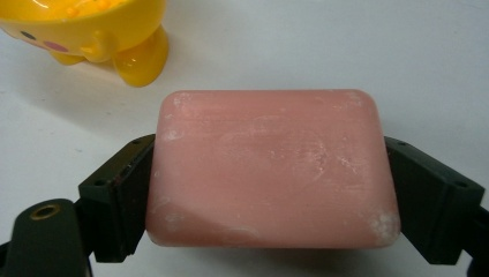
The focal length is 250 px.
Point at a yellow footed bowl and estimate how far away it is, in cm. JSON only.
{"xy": [99, 31], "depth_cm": 10.9}
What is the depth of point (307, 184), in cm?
7.0
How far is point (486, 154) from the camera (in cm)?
11.2
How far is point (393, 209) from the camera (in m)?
0.069
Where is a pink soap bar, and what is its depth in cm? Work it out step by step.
Pixel: (272, 178)
Edge pixels: (152, 169), (389, 169)
Size in pixels = 389 − 152 = 237 px
Actual size ≈ 7.0 cm
Distance = focal length × actual size / size in pixels = 250 × 7.0 / 237 = 7.4 cm
